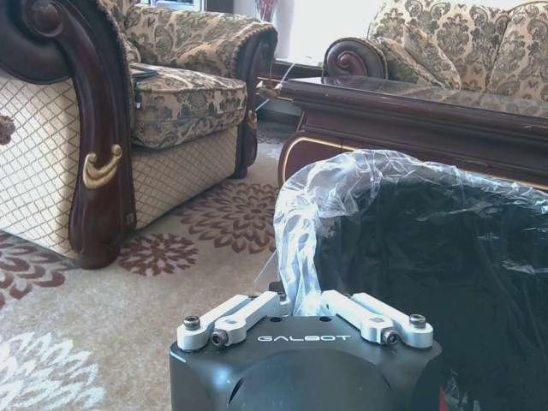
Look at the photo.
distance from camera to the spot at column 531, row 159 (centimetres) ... 51.9
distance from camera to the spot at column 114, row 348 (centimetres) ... 64.5
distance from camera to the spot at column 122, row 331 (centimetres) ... 68.4
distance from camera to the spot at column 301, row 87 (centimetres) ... 58.0
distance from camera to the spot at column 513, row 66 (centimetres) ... 188.7
